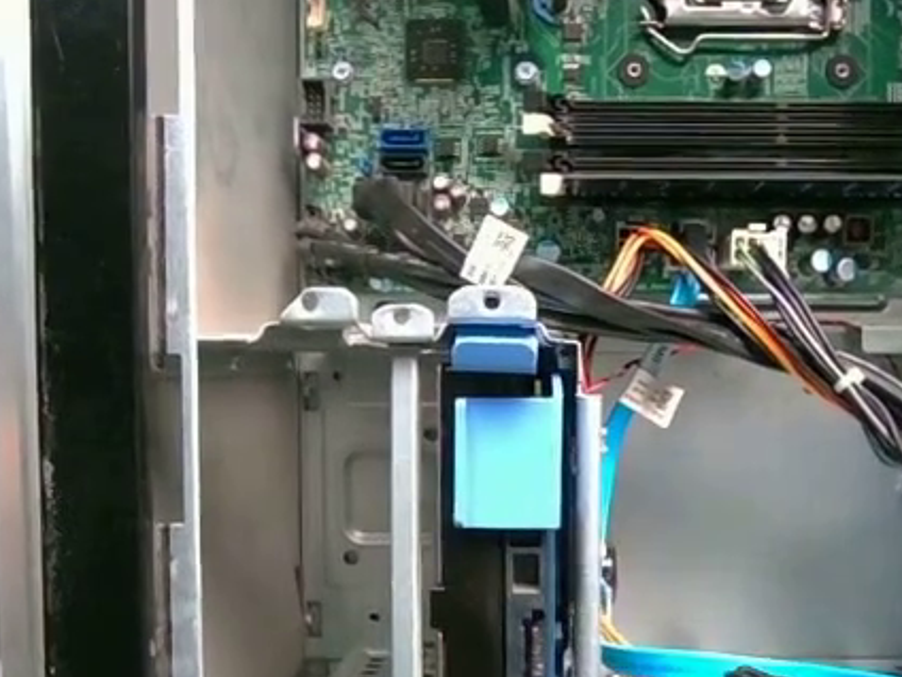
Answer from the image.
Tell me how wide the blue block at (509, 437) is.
2.2 centimetres.
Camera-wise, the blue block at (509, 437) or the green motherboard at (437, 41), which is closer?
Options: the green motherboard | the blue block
the blue block
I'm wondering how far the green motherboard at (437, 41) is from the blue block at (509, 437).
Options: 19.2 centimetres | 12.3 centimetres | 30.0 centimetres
19.2 centimetres
